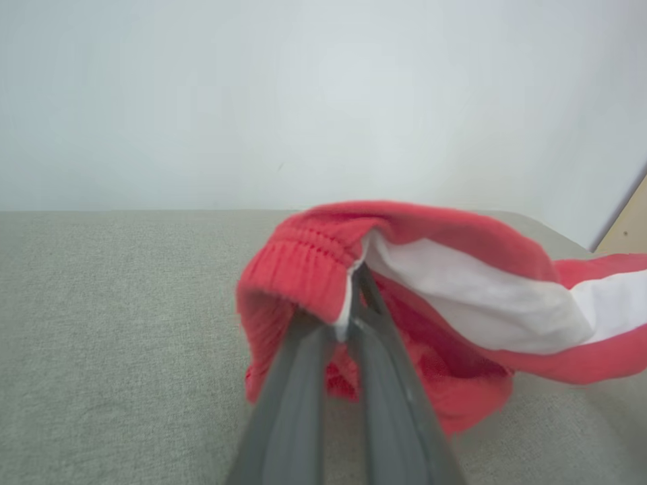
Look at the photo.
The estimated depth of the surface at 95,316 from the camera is 21.6 cm.
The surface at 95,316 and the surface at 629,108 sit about 130.5 cm from each other.
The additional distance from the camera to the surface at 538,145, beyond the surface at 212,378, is 63.5 cm.
